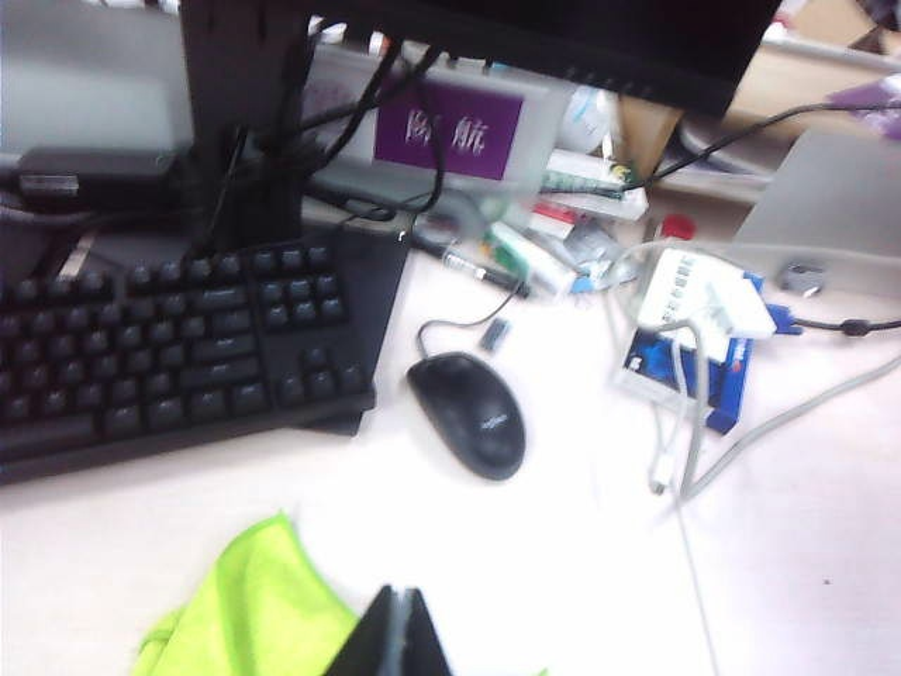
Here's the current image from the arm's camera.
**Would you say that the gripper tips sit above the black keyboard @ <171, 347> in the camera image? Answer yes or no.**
No.

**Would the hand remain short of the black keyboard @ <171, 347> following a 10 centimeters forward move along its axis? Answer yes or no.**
Yes

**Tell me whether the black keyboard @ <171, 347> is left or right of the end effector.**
Easy: left.

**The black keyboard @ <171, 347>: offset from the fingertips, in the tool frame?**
Move 18.1 centimeters left, 12.5 centimeters down and 29.3 centimeters forward.

